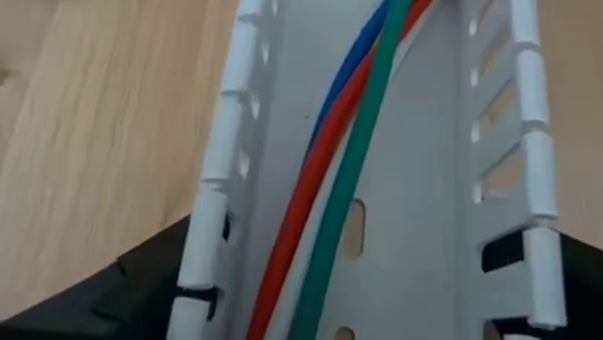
Prompt: Please estimate how far the spot at pixel (64, 265) lies from the spot at pixel (497, 6).
[A] 11.3 cm
[B] 5.2 cm
Response: [A]

Prompt: the spot at pixel (64, 265) further than 20 cm from cam
[A] No
[B] Yes
Response: [A]

Prompt: Please compute the straight-line distance between the spot at pixel (442, 221) and the spot at pixel (76, 189).
[A] 19.6 cm
[B] 8.7 cm
[C] 13.1 cm
Response: [B]

Prompt: The spot at pixel (450, 252) from the spot at pixel (150, 142), distance?
[A] 4.3 cm
[B] 7.7 cm
Response: [B]

Prompt: Depth to the spot at pixel (76, 189), please.
[A] 19.1 cm
[B] 7.2 cm
[C] 11.7 cm
Response: [C]

Prompt: What's the depth of the spot at pixel (150, 142) in this frame?
[A] 12.1 cm
[B] 6.0 cm
Response: [A]

